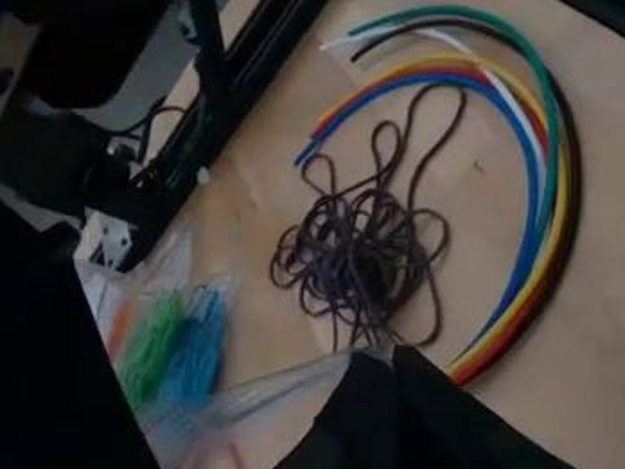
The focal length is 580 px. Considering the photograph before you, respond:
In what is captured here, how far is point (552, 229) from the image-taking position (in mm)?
274

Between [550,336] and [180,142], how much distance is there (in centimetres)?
43.6

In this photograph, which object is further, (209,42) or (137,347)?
(209,42)

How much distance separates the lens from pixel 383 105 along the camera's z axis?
1.361 ft

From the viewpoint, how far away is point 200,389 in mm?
438

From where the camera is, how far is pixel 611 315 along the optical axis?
0.25 metres

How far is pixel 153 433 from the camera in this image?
44.4cm

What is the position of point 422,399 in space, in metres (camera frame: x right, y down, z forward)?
(0.016, 0.024, 0.081)

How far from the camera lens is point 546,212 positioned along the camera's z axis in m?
0.28

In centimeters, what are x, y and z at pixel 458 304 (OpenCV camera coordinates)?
(8.0, 3.8, 31.0)

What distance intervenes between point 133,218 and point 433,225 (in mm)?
346

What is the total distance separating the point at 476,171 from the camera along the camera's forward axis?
0.33m

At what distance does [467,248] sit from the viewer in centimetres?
31.9

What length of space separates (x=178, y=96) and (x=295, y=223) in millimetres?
300

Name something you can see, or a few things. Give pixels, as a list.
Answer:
- dark purple rubber bands [361,250]
- long curved coloured cables [532,176]

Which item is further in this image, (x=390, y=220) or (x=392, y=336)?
(x=390, y=220)

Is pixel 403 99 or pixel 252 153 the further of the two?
pixel 252 153
